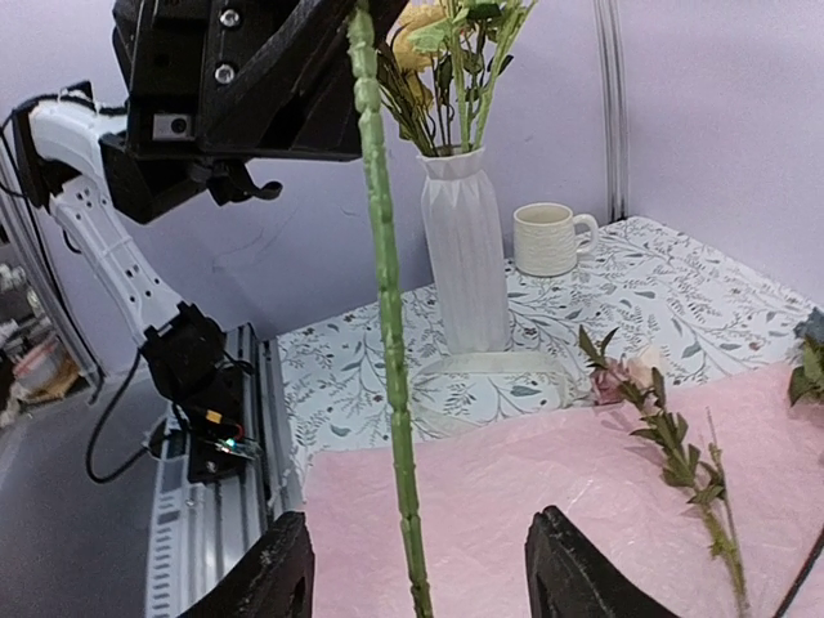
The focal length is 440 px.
I want to add a text label beside the vase near (458, 205) on its side facing the gripper. Should it go to the right or left of the vase near (458, 205)?
Left.
To close up the packing gap between the gripper and the vase near (458, 205), which direction should the vase near (458, 205) be pushed, as seen from the camera, right or left?
Left.
